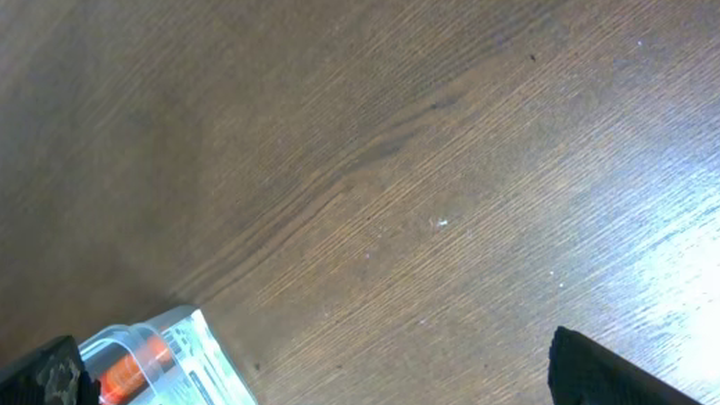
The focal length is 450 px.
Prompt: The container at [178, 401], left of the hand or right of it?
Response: left

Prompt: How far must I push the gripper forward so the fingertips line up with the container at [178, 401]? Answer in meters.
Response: 0.135 meters

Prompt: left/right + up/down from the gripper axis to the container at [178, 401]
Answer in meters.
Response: left 0.078 meters, then down 0.169 meters

